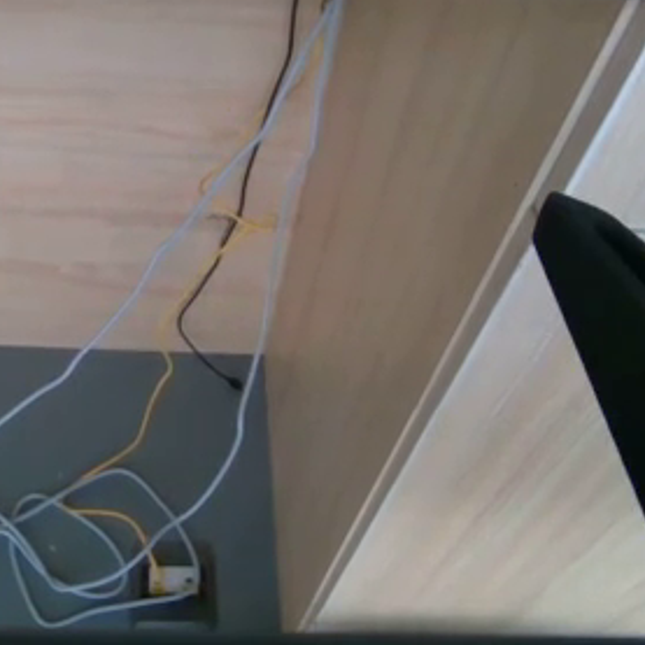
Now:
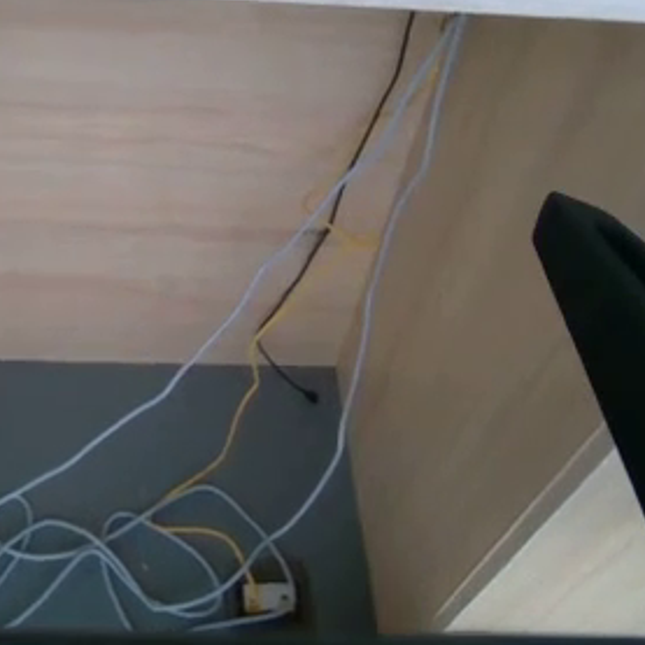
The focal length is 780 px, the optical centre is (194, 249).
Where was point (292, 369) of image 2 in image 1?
[214, 356]
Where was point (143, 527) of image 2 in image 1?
[53, 509]
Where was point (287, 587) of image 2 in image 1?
[192, 571]
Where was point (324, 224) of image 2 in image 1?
[232, 209]
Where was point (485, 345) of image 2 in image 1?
[353, 327]
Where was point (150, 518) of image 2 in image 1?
[61, 500]
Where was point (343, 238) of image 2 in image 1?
[247, 223]
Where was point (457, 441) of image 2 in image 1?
[333, 424]
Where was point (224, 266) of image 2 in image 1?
[139, 249]
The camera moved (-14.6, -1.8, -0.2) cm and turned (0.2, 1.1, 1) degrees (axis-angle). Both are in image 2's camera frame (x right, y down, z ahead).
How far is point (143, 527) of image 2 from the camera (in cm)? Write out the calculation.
In image 1: (53, 509)
Lens distortion: small
Without the rotation = (53, 509) rotated by (-0.2, -1.1, -1) degrees = (42, 516)
Parallax in x = 42 − 143 = -101 px
Pixels from centre = 42 − 194 = -152 px
Depth = (focal length × move right − pixels from centre × move ahead) / parallax = (780 × (-14.6) − (-152) × (-0.2)) / (-101) = (-11388 − 30.4) / (-101) = -11418.4 / (-101) = 113.1 cm
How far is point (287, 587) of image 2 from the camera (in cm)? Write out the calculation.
In image 1: (192, 571)
Lens distortion: small
Without the rotation = (192, 571) rotated by (-0.2, -1.1, -1) degrees = (183, 574)
Parallax in x = 183 − 287 = -104 px
Pixels from centre = 183 − 194 = -11 px
Depth = (focal length × move right − pixels from centre × move ahead) / parallax = (780 × (-14.6) − (-11) × (-0.2)) / (-104) = (-11388 − 2.2) / (-104) = -11390.2 / (-104) = 109.5 cm
